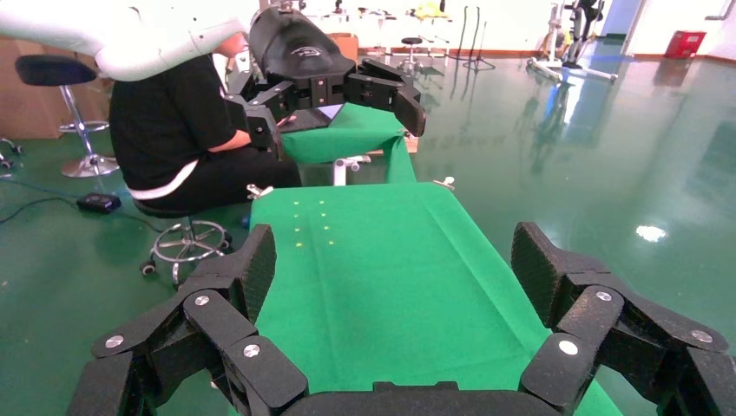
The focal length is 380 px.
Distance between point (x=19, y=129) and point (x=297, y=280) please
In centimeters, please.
298.2 cm.

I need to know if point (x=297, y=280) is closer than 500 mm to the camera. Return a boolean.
False

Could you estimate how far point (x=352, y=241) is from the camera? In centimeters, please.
89.1 cm.

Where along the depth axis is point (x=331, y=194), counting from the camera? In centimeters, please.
107.0 cm.

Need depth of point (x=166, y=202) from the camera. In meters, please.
1.270 m.

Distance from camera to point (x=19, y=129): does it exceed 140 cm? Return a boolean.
True

